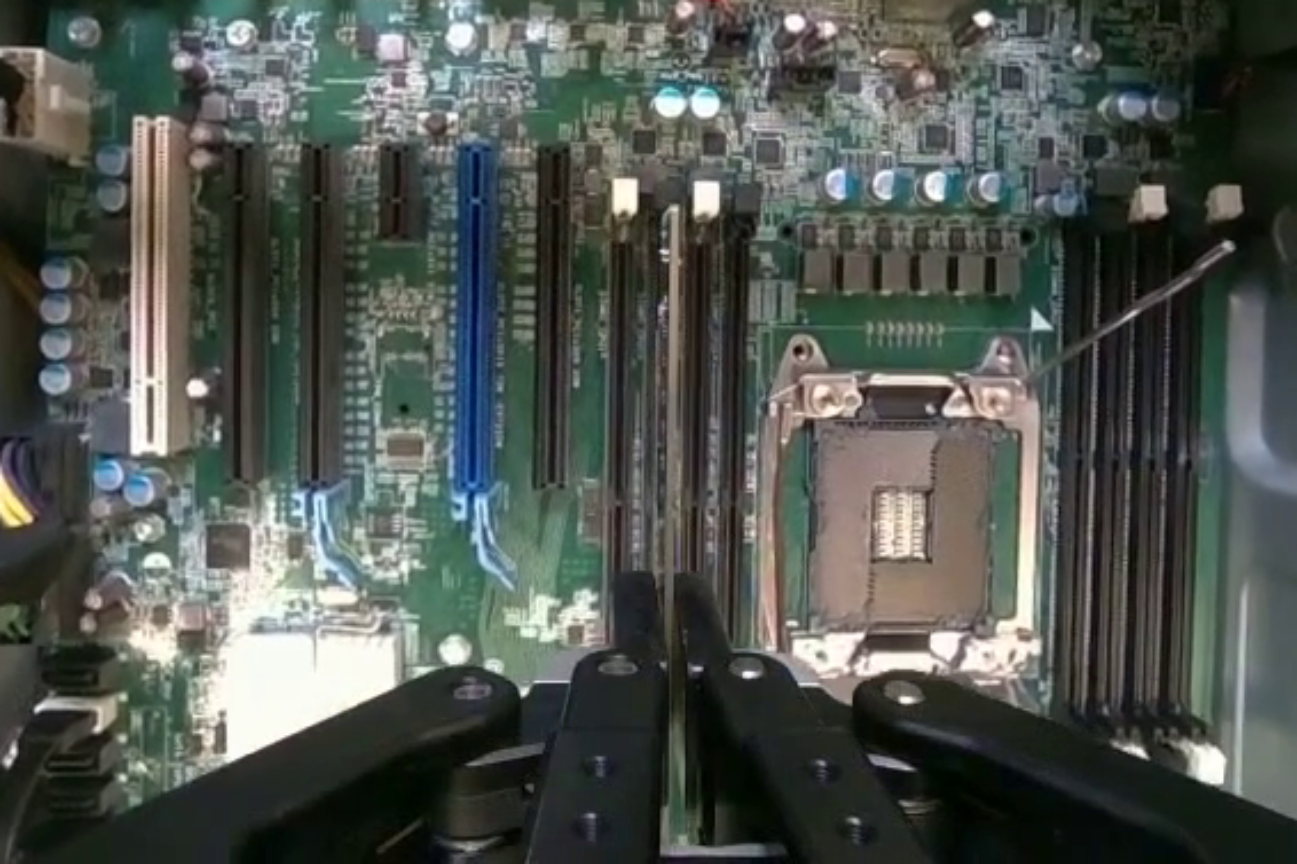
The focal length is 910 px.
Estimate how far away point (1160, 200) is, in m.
0.23
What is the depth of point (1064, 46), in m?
0.25
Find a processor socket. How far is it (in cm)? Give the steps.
Pixel: (906, 509)
Edges: (760, 504), (1039, 507)
Apparent size = √((1039 − 760)² + (507 − 504)²) = 279 px
Actual size ≈ 7.7 cm
Distance from the camera = focal length × actual size / apparent size = 910 × 7.7 / 279 = 25.1 cm
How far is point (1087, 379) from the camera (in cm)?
24.5
